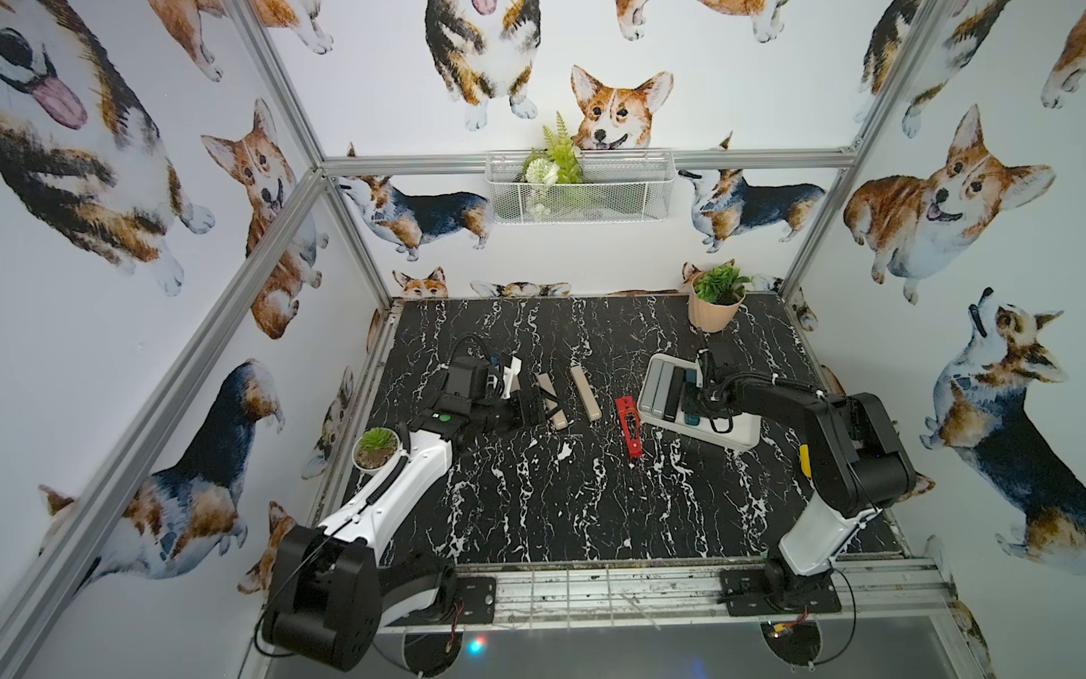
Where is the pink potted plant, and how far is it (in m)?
(717, 293), 1.068 m
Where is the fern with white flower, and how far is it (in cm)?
(550, 164), 84.0 cm
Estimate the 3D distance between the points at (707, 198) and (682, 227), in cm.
9.6
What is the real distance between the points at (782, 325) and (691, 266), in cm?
30.0
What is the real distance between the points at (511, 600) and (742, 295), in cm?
86.6
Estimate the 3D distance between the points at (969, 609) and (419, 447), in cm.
94.8
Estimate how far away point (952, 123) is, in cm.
73.8
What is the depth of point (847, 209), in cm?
102.0
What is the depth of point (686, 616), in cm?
74.7
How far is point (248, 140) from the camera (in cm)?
74.4
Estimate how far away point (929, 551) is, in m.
0.808
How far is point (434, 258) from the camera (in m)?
1.158
